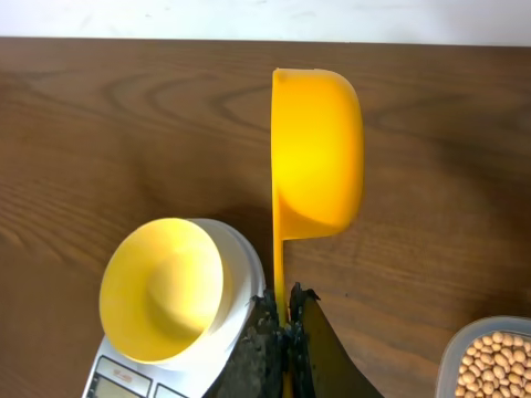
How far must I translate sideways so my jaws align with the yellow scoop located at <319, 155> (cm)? 1.3 cm to the right
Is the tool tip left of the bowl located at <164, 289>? nope
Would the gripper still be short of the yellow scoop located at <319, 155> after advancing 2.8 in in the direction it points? nope
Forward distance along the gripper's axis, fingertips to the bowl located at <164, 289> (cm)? 20.3 cm
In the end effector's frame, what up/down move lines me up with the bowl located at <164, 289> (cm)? 15.2 cm down
